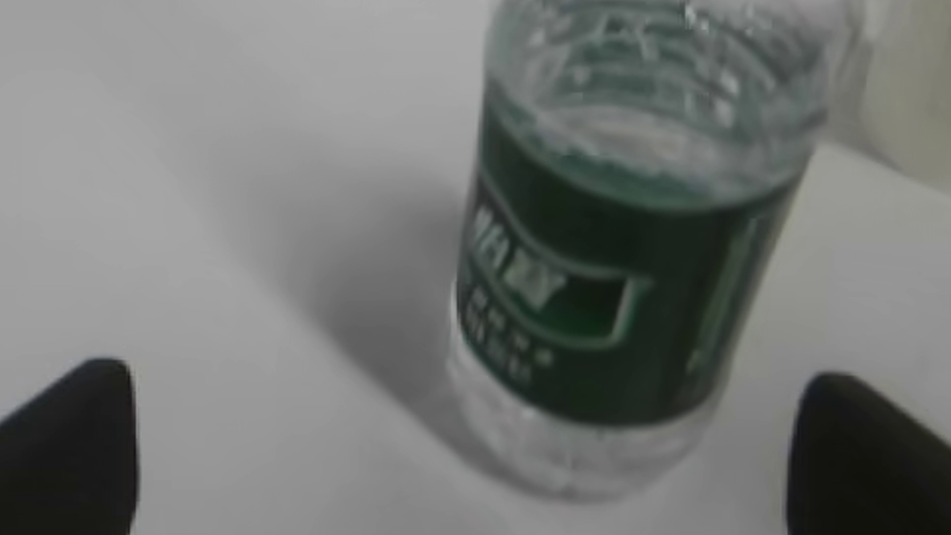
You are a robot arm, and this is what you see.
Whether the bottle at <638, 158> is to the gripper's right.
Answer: Yes
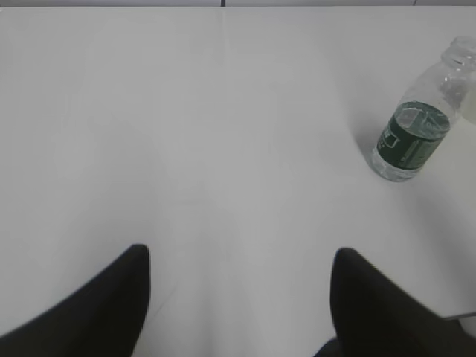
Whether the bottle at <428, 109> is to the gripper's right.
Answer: Yes
